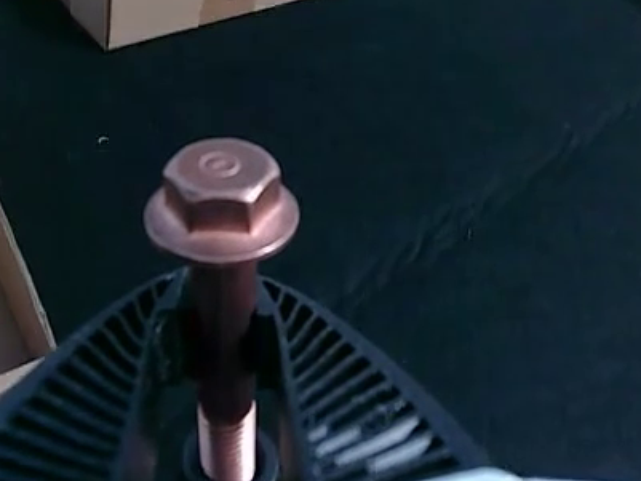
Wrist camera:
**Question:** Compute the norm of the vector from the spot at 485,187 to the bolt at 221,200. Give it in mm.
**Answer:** Roughly 304mm in a straight line.

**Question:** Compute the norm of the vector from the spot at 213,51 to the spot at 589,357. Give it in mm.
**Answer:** Roughly 251mm in a straight line.

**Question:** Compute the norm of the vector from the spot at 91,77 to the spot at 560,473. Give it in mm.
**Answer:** Roughly 283mm in a straight line.

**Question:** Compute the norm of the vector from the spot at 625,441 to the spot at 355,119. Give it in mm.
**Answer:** Roughly 204mm in a straight line.

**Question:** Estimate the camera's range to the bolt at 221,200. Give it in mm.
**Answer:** Looks like 100mm.

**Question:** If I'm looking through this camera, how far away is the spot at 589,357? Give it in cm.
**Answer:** 32.7cm from the camera.

